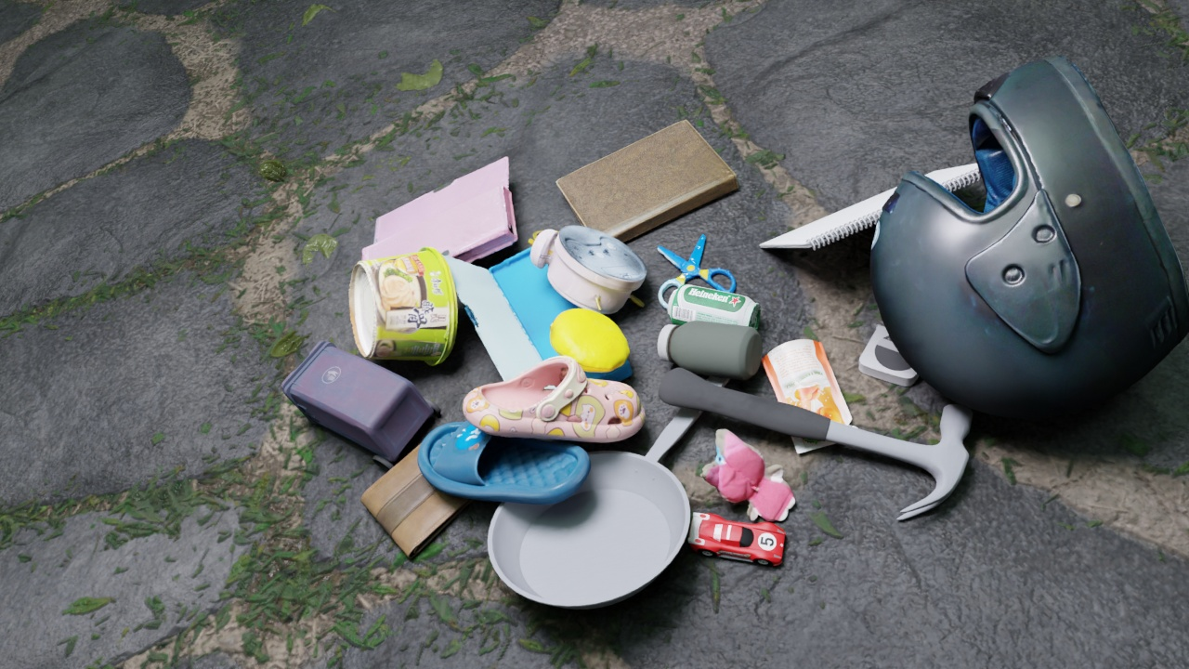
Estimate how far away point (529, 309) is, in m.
1.001
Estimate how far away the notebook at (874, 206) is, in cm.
98.9
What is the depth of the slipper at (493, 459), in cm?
89.6
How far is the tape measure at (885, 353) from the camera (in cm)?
92.7
